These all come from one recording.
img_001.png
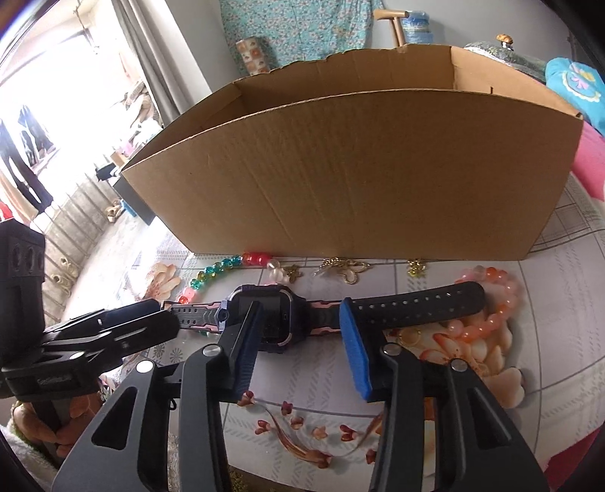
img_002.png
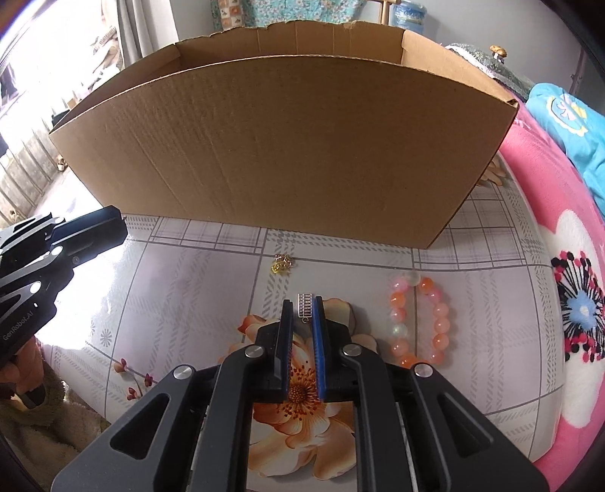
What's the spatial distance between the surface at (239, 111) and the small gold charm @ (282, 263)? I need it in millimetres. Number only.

93

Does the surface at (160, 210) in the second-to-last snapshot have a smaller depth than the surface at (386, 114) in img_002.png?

no

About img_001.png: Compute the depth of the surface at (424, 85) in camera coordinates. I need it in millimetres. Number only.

211

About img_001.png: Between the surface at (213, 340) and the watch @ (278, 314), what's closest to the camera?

watch @ (278, 314)

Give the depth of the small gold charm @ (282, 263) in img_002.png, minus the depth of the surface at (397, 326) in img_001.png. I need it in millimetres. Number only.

27

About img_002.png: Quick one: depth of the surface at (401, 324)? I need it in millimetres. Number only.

115

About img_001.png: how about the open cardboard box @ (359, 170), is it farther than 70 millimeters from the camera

yes

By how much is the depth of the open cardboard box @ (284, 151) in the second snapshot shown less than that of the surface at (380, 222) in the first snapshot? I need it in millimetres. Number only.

29

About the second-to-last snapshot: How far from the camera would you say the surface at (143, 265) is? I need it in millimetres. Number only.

242

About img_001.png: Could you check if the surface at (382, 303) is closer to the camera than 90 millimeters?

no

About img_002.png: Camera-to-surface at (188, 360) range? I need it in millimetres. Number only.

117

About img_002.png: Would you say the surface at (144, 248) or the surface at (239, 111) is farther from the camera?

surface at (144, 248)

